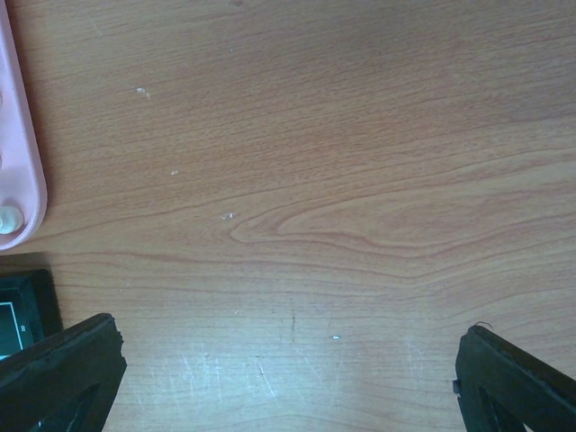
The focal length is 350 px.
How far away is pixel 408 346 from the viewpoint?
7.48 inches

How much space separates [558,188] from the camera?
6.62 inches

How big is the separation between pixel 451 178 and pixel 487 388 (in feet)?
0.383

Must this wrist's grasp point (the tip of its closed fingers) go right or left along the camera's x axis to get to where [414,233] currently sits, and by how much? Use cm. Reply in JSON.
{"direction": "right", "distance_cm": 6.4}

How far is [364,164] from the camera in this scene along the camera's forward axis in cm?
17.9

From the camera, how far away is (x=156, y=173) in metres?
0.196

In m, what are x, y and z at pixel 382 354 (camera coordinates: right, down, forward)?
(0.052, 0.076, 0.193)

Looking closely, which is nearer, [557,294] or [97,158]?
[557,294]

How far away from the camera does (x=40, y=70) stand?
0.645ft

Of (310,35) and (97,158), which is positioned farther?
(97,158)

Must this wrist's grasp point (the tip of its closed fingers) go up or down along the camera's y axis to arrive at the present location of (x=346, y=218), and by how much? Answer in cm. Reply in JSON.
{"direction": "up", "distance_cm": 3.2}

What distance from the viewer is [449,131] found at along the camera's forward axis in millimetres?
171

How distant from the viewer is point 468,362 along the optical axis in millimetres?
88

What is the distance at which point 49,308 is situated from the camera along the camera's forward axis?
211 millimetres

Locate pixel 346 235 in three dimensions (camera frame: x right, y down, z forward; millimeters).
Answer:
(31, 11, 186)

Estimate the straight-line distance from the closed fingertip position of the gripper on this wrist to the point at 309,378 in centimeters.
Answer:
12.2

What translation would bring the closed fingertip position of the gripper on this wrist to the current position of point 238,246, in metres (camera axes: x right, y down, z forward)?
(-0.029, -0.017, 0.100)

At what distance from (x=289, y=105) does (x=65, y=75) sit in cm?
12.8

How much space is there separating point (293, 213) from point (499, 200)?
103 millimetres

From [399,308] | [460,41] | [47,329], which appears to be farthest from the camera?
[47,329]

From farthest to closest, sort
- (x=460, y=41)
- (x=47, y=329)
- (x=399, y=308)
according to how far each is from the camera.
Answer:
(x=47, y=329) → (x=399, y=308) → (x=460, y=41)

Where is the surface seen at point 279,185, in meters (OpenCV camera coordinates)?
(-0.005, -0.016, 0.187)

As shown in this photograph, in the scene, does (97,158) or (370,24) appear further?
(97,158)

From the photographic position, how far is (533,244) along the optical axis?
0.569 feet

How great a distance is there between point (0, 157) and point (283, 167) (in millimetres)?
168

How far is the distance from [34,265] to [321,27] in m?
0.218

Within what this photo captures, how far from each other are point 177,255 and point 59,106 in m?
0.108
